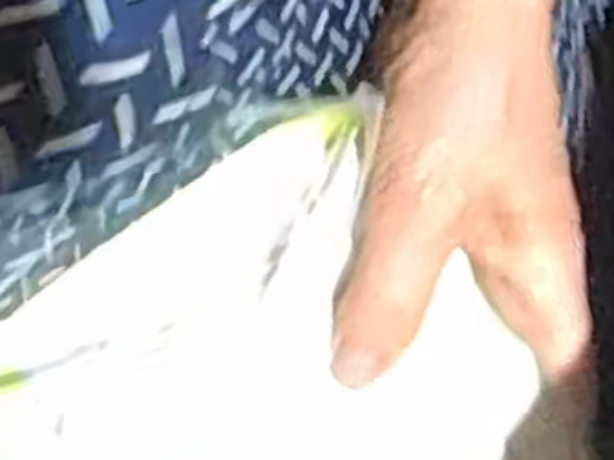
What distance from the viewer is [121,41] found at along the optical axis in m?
0.166

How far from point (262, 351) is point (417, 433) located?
1.97 inches

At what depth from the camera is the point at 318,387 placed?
0.352 meters

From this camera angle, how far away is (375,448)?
1.142 feet

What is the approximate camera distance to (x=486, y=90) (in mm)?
328

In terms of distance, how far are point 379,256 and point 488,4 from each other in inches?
2.84

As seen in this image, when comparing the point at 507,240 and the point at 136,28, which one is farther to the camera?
the point at 507,240

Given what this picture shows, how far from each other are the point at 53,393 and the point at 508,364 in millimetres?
128

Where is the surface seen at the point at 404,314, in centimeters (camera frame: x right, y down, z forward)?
(2.6, 2.3, 33.1)

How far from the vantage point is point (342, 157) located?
0.348 meters

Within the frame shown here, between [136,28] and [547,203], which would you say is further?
[547,203]

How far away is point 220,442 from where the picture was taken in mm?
350

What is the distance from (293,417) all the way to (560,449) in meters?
0.077

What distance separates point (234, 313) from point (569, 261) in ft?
0.312

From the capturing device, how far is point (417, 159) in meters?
0.322

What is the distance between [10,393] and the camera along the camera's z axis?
337 mm

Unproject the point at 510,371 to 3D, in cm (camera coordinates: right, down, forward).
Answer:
(5.8, 4.0, 34.7)

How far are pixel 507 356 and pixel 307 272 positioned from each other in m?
0.061

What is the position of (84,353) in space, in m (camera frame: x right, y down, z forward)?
(-0.062, 0.035, 0.346)

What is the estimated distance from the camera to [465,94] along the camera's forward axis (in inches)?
12.86

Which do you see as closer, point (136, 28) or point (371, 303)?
point (136, 28)
